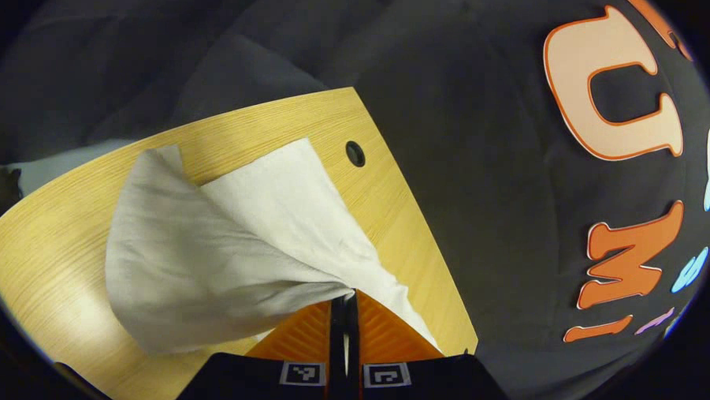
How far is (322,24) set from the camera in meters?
0.383

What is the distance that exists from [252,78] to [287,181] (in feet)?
1.140

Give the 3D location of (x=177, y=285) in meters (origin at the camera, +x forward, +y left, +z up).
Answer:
(0.160, 0.144, -0.083)

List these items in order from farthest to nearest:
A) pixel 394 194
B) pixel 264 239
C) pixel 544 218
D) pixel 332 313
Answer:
pixel 394 194 → pixel 544 218 → pixel 264 239 → pixel 332 313

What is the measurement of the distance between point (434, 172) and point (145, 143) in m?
0.517

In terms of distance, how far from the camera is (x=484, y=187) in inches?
18.21

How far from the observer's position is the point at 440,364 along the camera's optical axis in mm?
63

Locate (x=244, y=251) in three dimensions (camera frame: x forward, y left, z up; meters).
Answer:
(0.209, 0.099, -0.054)

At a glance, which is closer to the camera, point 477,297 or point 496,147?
point 496,147

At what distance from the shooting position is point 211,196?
231 mm

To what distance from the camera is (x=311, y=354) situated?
7.6 cm

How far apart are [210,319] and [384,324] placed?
0.148 m

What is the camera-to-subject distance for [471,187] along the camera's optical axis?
48.3 centimetres

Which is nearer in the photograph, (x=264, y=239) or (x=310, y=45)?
(x=264, y=239)

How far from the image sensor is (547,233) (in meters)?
0.402

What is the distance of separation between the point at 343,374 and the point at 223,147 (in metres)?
0.295

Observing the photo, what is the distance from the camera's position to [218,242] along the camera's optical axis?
19.9cm
